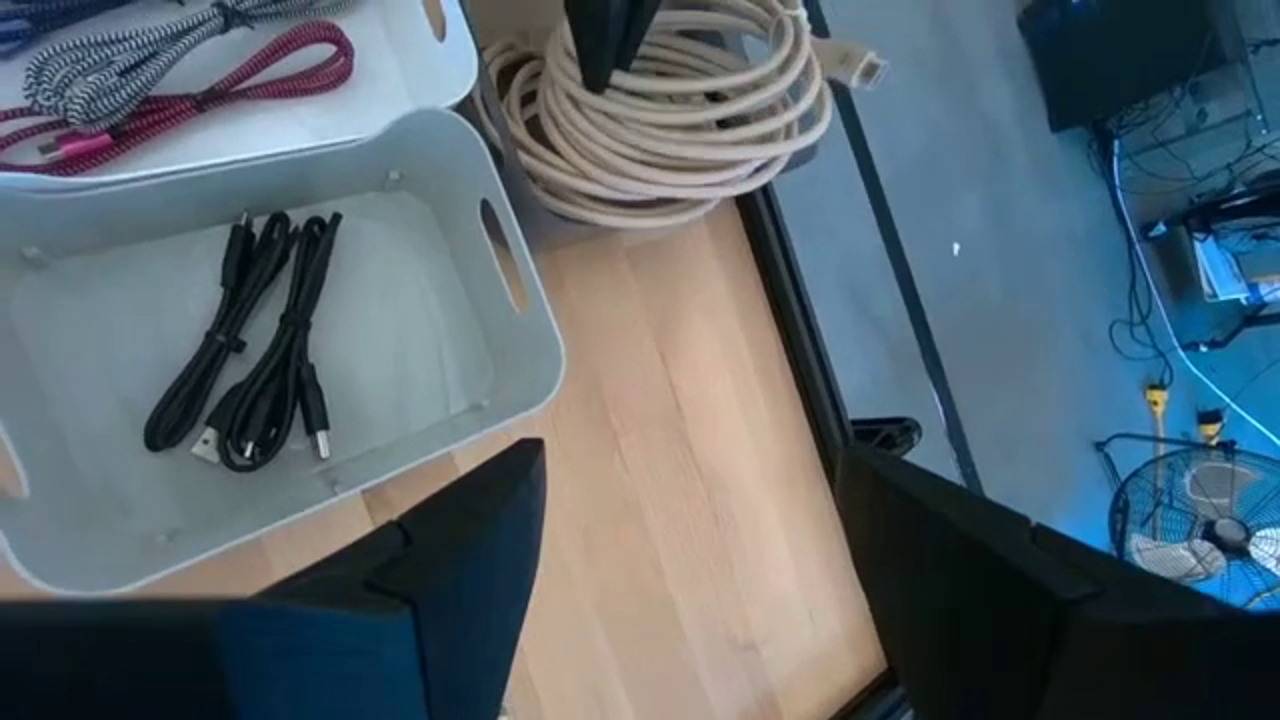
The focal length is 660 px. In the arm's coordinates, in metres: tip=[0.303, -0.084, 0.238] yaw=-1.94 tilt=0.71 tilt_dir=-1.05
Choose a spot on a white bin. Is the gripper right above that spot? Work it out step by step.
White bin: at (437, 361)
Spot straight below the gripper: (417, 472)
Error right in the image ≈ 0.005 m
Error up in the image ≈ 0.058 m
Image right, in the arm's axes = (cos(yaw), sin(yaw)) = (cos(-1.94), sin(-1.94)) = (-0.361, -0.933)
Image up, in the arm's axes = (-sin(yaw), cos(yaw)) = (0.933, -0.361)
Move = error right · image right + error up · image up = 0.005 · (-0.361, -0.933) + 0.058 · (0.933, -0.361) = (0.052, -0.026) m
Goal = tip + move = (0.303, -0.084) + (0.052, -0.026) = (0.355, -0.110) m
Length of the move = √(0.052² + (-0.026)²) = 0.058 m
Lined up (within 0.02 m)? 0.058 ≥ 0.02, so no
